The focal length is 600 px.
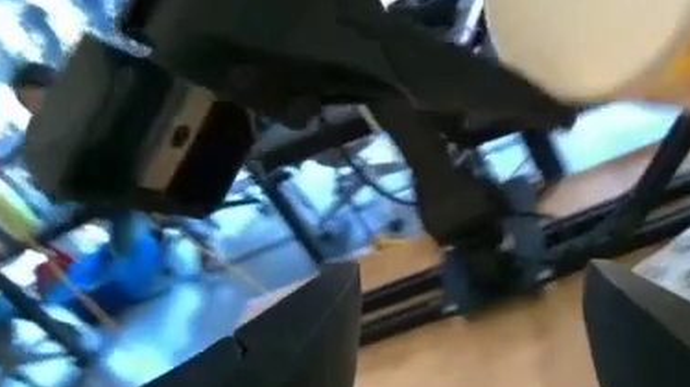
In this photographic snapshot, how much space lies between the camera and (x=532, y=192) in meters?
0.753

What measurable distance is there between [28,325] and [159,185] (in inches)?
134.80

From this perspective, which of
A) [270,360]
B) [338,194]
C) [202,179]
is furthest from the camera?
[338,194]

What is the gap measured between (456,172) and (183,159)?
0.426 metres

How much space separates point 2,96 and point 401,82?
405.0 cm

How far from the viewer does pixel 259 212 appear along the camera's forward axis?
3.513m

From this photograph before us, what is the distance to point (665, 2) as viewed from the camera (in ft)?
0.334

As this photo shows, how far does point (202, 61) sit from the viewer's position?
134mm

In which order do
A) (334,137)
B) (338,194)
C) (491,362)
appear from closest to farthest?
(491,362), (334,137), (338,194)

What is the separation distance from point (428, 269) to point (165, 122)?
0.632 meters

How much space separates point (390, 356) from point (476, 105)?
590 mm

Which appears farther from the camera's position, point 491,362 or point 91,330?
point 91,330

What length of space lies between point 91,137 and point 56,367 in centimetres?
342.9

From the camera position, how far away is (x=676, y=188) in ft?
1.988

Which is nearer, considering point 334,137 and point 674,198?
point 674,198

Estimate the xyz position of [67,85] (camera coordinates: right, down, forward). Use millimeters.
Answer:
(-57, -22, 131)

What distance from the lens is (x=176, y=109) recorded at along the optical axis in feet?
0.477

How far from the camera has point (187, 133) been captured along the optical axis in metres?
0.150

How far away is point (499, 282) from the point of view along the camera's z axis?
63.6cm

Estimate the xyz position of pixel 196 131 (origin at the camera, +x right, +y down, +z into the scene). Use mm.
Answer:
(-36, -15, 151)

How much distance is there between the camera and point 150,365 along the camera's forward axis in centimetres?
271.2

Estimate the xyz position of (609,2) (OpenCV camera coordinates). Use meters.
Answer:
(0.051, -0.037, 0.109)

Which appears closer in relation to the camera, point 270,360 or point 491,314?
point 270,360
